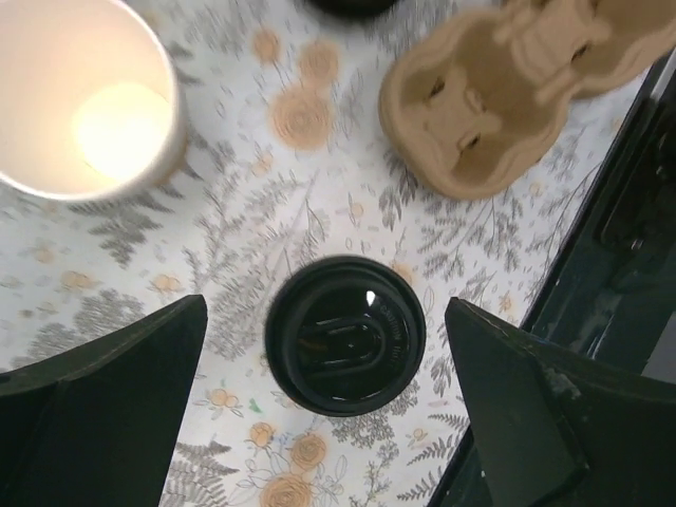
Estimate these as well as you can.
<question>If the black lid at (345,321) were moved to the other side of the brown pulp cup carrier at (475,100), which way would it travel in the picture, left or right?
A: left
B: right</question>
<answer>B</answer>
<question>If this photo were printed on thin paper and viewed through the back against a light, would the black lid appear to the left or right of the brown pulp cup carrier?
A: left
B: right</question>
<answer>B</answer>
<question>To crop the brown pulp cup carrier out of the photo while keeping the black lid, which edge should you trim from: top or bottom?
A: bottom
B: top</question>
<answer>B</answer>
